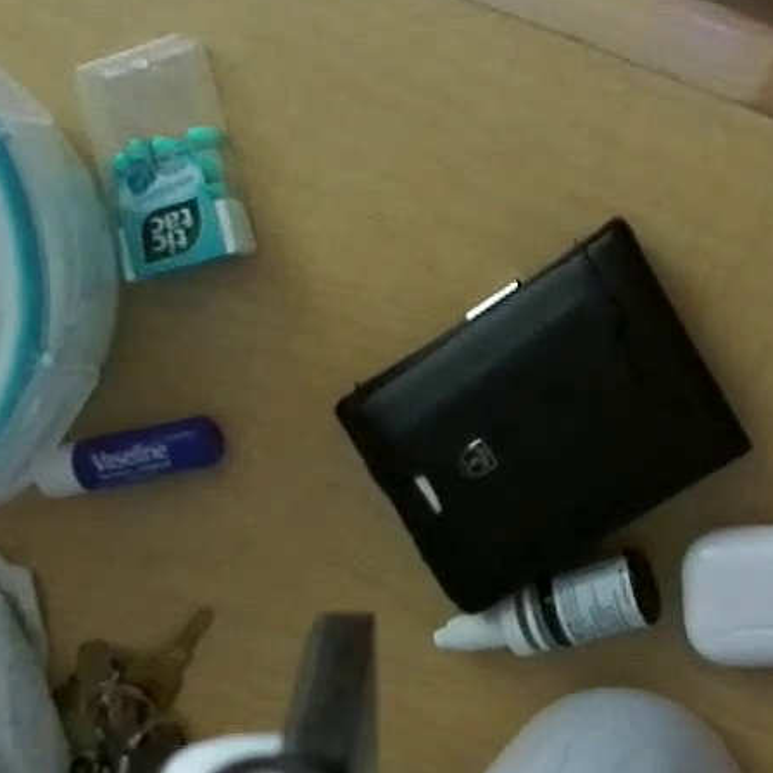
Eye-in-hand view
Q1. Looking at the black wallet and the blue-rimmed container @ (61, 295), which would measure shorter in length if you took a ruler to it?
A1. the black wallet

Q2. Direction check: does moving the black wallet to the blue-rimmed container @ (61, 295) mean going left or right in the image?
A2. left

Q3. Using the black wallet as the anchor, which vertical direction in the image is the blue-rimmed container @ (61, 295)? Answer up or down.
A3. up

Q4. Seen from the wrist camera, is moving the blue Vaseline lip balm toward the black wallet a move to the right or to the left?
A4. right

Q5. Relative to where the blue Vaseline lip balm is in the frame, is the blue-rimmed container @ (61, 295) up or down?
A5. up

